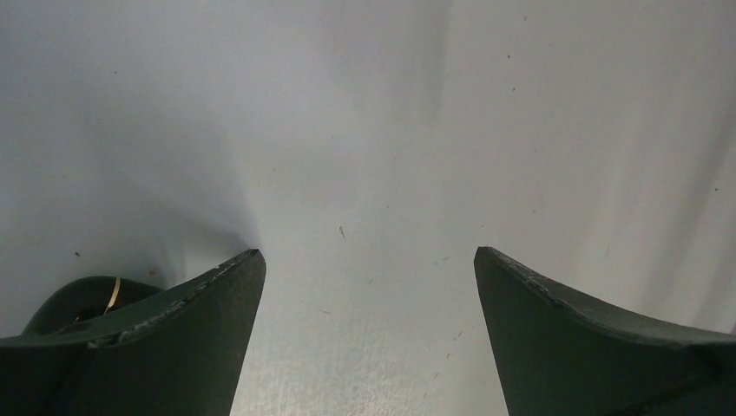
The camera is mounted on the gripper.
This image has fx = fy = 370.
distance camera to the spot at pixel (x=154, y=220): 5.0 inches
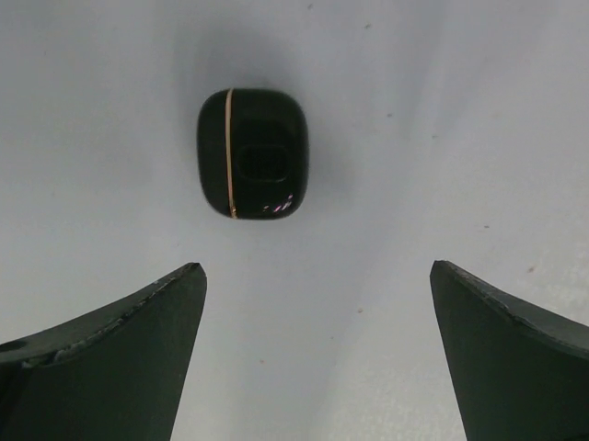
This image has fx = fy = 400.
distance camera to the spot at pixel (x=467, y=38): 6.0 inches
